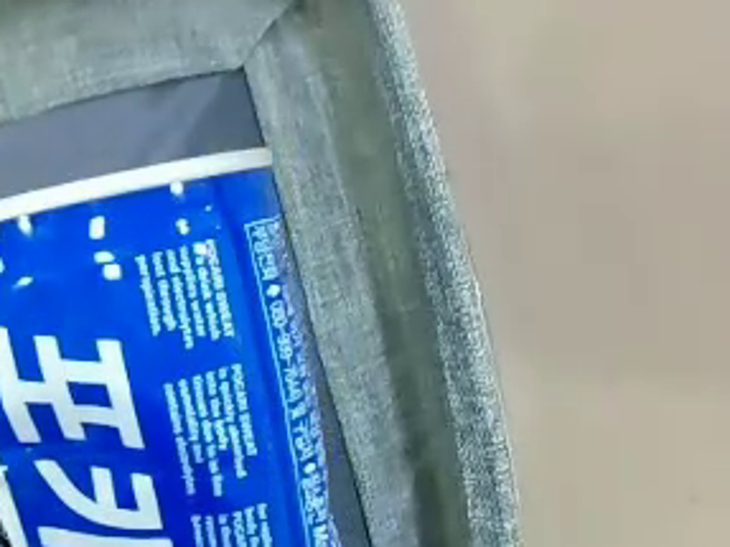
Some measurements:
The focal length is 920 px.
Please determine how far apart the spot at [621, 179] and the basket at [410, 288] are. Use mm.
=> 136 mm
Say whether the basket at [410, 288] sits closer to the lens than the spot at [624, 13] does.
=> yes
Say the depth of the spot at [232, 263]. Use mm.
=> 98 mm
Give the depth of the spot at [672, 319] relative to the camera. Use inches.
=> 16.3 in
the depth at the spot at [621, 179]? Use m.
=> 0.404 m
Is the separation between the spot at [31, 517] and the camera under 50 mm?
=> no
